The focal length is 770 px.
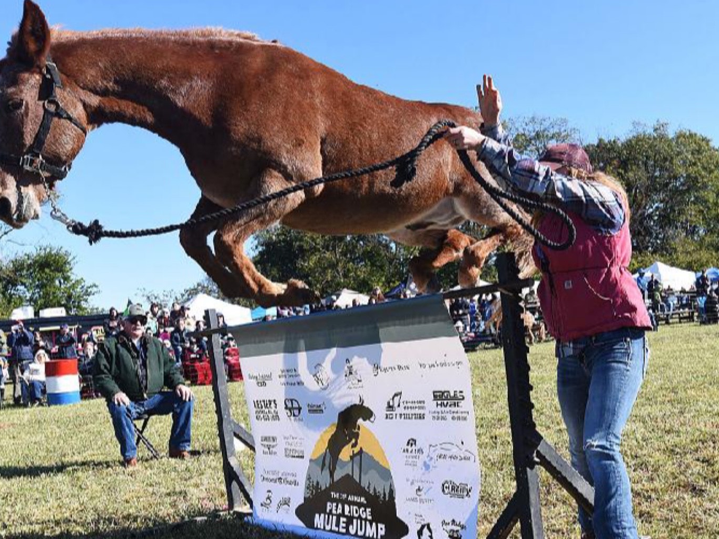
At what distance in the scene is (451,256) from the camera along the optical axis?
5.47m

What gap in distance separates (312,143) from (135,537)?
320 cm

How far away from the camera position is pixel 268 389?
5128 mm

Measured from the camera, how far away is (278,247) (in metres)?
43.6

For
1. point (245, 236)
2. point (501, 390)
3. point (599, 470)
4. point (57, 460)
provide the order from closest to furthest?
1. point (599, 470)
2. point (245, 236)
3. point (57, 460)
4. point (501, 390)

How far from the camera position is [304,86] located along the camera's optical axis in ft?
13.6

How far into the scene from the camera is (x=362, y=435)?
4.23 meters

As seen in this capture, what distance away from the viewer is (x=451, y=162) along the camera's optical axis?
457 cm

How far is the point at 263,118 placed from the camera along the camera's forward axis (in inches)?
156

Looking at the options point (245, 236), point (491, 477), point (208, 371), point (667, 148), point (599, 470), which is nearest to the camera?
point (599, 470)

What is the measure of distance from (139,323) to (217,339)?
3.58m

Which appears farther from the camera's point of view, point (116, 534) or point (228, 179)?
point (116, 534)

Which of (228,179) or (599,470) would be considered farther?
(228,179)

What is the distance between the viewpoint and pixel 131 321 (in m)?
9.23

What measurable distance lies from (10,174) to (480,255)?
2.89 m

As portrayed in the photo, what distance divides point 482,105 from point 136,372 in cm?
676

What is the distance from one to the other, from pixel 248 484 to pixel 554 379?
7.58 m

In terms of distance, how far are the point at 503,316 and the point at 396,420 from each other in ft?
2.89

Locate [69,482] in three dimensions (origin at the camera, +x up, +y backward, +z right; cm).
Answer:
(-217, -800, -294)

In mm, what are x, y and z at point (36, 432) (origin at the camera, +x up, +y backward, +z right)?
(-2647, -12801, -5232)

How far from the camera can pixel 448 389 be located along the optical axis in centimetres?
367

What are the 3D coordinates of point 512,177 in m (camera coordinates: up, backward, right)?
(0.39, -3.26, 0.65)

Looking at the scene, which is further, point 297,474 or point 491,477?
point 491,477
